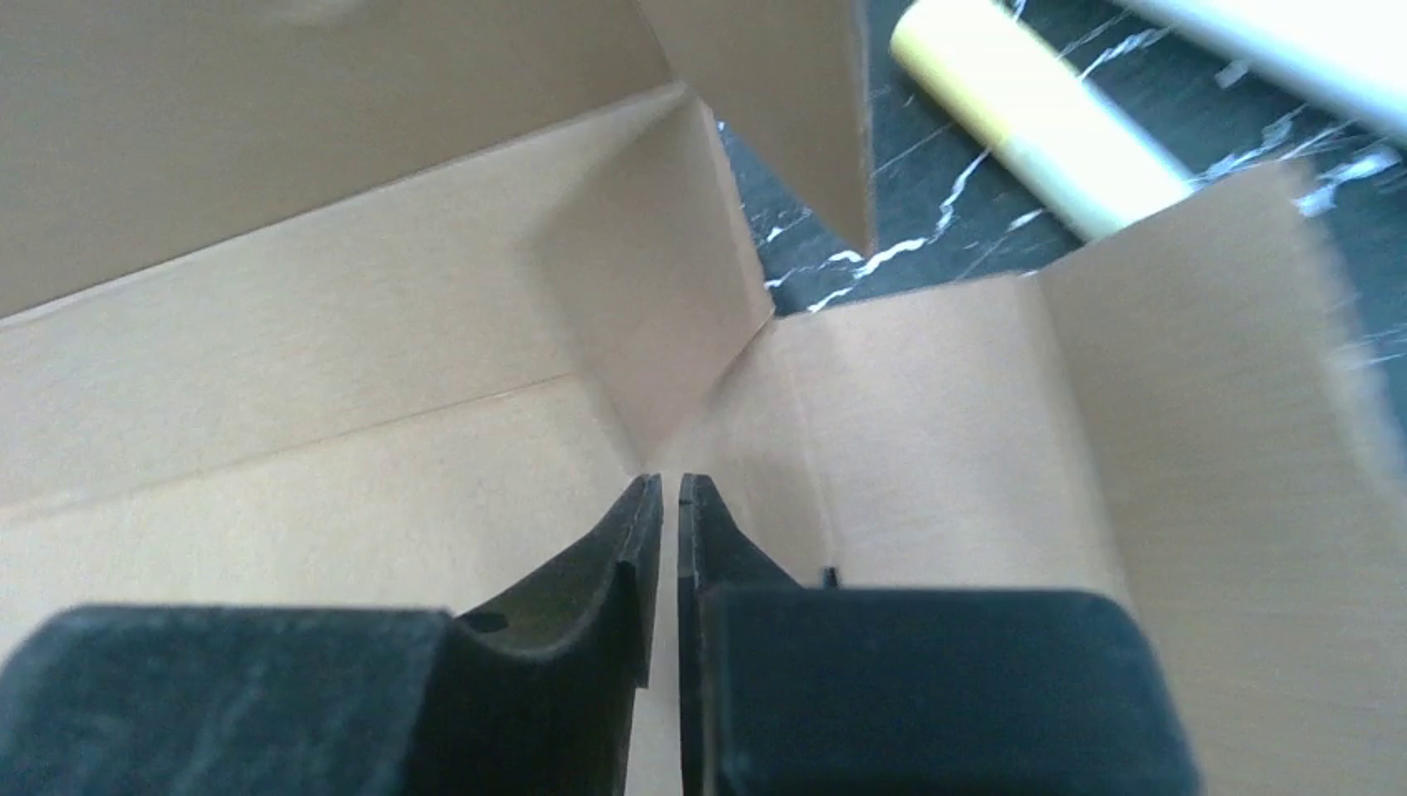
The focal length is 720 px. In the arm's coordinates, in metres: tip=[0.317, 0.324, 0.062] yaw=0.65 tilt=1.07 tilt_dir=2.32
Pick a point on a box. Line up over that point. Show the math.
Box: at (389, 307)
Spot straight below the gripper: (700, 501)
Offset right in the image ≈ -0.082 m
Offset up in the image ≈ 0.052 m
Image right, in the arm's axes = (cos(yaw), sin(yaw)) = (cos(0.65), sin(0.65)) = (0.796, 0.605)
Image up, in the arm's axes = (-sin(yaw), cos(yaw)) = (-0.605, 0.796)
Move = offset right × image right + offset up × image up = -0.082 × (0.796, 0.605) + 0.052 × (-0.605, 0.796) = (-0.097, -0.008) m
Target = tip + move = (0.317, 0.324) + (-0.097, -0.008) = (0.220, 0.316) m
Length of the move = √((-0.097)² + (-0.008)²) = 0.097 m
Already lined up (within 0.02 m)? 0.097 ≥ 0.02, so no
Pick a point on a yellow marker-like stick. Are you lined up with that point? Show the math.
Yellow marker-like stick: at (974, 57)
Spot straight below the gripper: (700, 501)
Offset right in the image ≈ 0.072 m
Offset up in the image ≈ 0.103 m
Image right, in the arm's axes = (cos(yaw), sin(yaw)) = (cos(0.65), sin(0.65)) = (0.796, 0.605)
Image up, in the arm's axes = (-sin(yaw), cos(yaw)) = (-0.605, 0.796)
Move = offset right × image right + offset up × image up = 0.072 × (0.796, 0.605) + 0.103 × (-0.605, 0.796) = (-0.005, 0.126) m
Target = tip + move = (0.317, 0.324) + (-0.005, 0.126) = (0.312, 0.450) m
Length of the move = √((-0.005)² + 0.126²) = 0.126 m
Lined up (within 0.02 m)? 0.126 ≥ 0.02, so no
